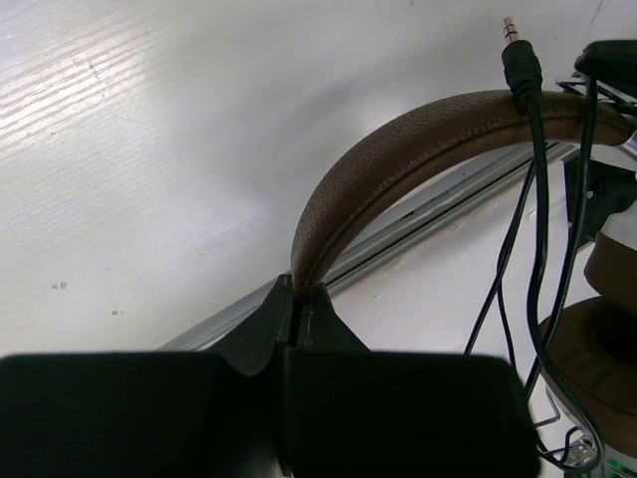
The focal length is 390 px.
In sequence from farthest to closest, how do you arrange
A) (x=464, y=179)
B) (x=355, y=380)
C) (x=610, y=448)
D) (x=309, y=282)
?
(x=464, y=179) > (x=610, y=448) > (x=309, y=282) > (x=355, y=380)

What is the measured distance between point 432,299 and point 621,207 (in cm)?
22.9

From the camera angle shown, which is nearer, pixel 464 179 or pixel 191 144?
pixel 191 144

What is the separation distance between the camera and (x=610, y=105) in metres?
0.114

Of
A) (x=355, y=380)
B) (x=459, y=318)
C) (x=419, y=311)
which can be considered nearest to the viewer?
(x=355, y=380)

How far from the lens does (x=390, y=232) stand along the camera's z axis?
341 millimetres

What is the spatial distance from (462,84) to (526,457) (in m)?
0.327

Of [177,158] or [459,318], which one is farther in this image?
[459,318]

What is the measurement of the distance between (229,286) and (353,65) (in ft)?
0.615

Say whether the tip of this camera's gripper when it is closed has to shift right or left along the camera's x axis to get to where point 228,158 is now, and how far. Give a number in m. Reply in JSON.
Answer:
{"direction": "left", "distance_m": 0.056}

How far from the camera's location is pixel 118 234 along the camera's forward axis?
262 millimetres

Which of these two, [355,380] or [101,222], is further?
[101,222]

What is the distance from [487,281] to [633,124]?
30.5 centimetres

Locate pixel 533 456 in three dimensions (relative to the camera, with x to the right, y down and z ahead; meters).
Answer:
(0.016, 0.016, 0.029)

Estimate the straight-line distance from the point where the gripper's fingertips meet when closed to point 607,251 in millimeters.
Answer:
130

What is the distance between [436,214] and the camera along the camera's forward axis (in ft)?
1.142

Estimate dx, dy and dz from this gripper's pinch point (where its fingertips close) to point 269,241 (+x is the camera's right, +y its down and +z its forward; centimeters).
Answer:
(-3.2, -1.7, 15.4)

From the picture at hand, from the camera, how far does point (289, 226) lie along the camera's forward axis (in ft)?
0.998

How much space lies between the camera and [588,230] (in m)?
0.414

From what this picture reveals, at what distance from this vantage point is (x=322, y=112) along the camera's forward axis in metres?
0.278

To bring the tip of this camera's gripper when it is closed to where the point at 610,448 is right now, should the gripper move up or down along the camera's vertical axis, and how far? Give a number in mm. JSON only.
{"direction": "down", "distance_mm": 62}

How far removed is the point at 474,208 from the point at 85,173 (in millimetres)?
309

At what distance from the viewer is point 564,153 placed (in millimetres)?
363

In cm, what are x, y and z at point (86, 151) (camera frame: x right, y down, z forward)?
(-14.2, -5.5, 23.7)

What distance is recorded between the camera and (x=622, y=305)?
15.7 centimetres

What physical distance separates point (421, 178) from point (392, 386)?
8.4 cm

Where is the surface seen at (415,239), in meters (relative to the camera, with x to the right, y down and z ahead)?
(0.086, -0.003, 0.348)
